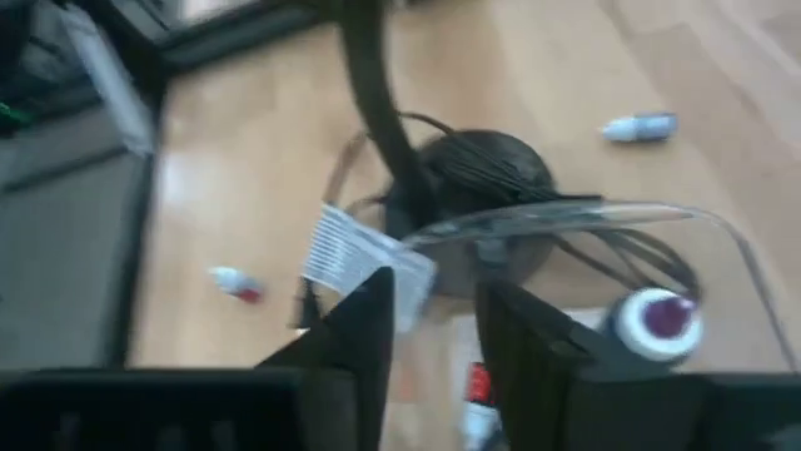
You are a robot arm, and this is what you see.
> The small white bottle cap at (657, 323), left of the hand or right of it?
Pretty sure it's right.
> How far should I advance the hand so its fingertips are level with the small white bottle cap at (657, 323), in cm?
4.2 centimetres more.
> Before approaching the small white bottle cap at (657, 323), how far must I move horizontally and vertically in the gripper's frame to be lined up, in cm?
You'd move 9.4 centimetres to the right and 3.9 centimetres down.
